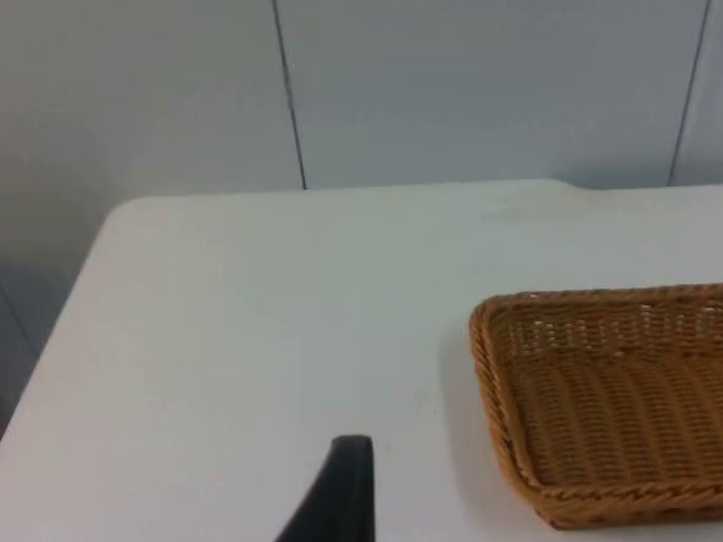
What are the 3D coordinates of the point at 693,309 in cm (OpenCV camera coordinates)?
(26.2, 3.1, 59.3)

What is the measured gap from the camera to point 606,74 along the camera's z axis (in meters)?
0.764

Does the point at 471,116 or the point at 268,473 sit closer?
the point at 268,473

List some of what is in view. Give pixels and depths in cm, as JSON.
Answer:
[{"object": "basket", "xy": [490, 386], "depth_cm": 52.8}]

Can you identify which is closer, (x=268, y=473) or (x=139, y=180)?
(x=268, y=473)

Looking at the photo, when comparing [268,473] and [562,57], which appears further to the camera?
[562,57]

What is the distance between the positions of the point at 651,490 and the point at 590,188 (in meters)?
0.458

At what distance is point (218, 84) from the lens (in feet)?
2.565

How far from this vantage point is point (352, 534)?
0.114 meters

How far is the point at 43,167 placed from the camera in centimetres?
85.2

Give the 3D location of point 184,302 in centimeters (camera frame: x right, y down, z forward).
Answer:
(-16.9, 3.0, 71.8)

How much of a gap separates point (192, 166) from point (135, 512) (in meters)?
0.426

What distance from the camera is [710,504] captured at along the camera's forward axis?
0.465 m

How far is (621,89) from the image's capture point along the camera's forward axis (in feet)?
2.535

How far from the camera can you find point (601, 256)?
73.0cm

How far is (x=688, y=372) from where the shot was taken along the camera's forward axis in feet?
1.949

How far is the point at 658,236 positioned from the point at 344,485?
2.281 feet

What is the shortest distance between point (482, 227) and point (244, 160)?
27.6 centimetres
